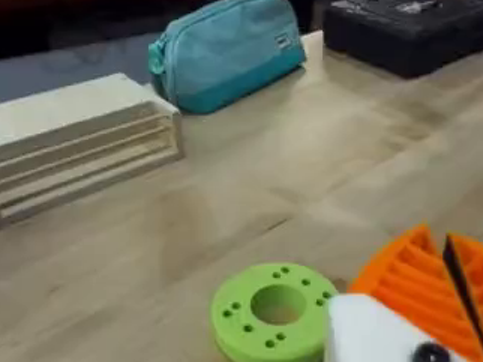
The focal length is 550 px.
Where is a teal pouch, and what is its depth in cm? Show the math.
Location: (227, 48)
Edges: (203, 8), (245, 94)
Apparent size = √((245 − 203)² + (94 − 8)²) = 96 px
Real size ≈ 10.4 cm
Distance from the camera = focal length × real size ÷ apparent size = 550 × 10.4 ÷ 96 = 59.6 cm
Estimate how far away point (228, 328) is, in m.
0.348
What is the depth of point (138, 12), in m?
1.484
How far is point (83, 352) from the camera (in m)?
0.352
